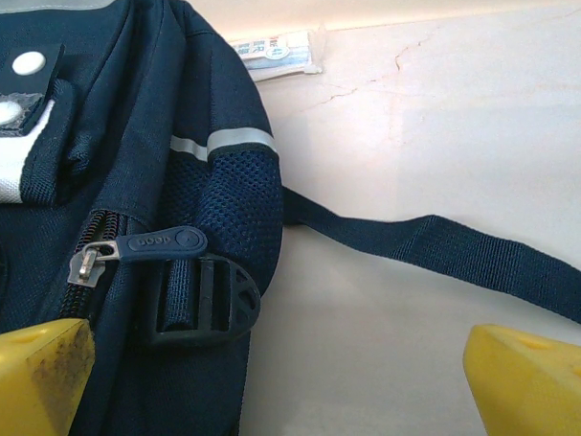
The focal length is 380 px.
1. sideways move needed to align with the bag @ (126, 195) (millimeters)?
left by 55
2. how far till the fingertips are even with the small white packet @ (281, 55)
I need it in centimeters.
32.6
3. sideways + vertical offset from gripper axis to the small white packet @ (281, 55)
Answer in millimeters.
right by 4; up by 39
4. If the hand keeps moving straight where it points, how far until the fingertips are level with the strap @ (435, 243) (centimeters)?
7.5
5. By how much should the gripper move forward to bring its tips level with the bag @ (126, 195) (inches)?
2.2
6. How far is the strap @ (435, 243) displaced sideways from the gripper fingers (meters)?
right by 0.071
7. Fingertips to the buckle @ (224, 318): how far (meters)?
0.032
